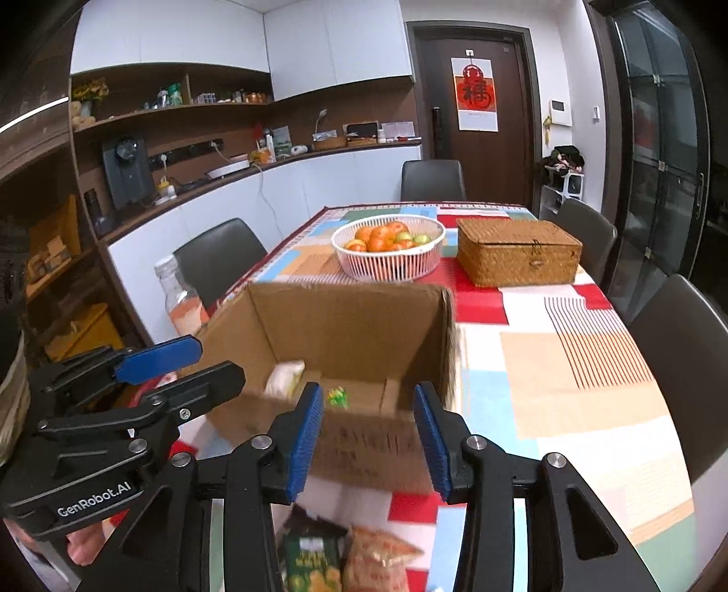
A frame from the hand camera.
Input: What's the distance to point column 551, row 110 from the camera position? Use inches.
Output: 54 in
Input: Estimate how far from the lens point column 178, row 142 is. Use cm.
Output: 116 cm
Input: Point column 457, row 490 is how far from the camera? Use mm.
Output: 62 mm
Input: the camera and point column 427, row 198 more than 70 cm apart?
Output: yes
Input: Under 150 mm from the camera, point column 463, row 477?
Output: yes
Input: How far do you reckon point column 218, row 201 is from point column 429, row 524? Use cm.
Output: 142 cm
